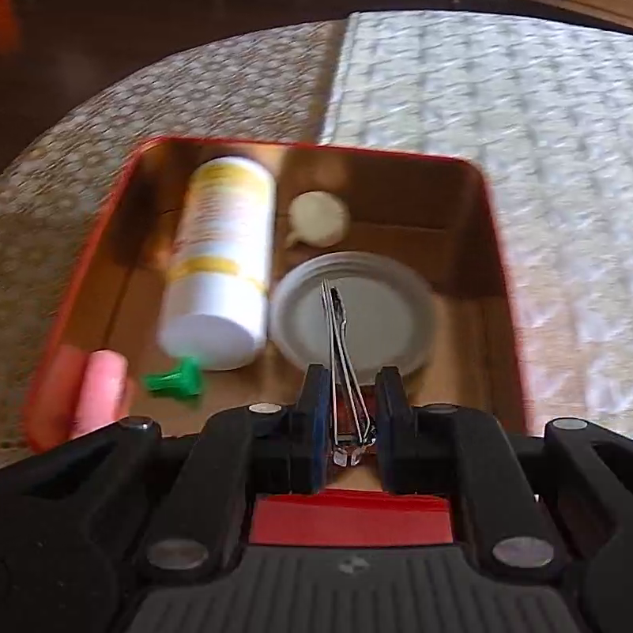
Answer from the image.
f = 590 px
Seen from the camera, is the motion left or right when the hand shifts sideways from where the round lid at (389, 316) is to where the white bottle at (219, 269) is?
left

Knock the round lid into the white bottle at (219, 269): which way does the white bottle at (219, 269) go on camera, right or left?
left

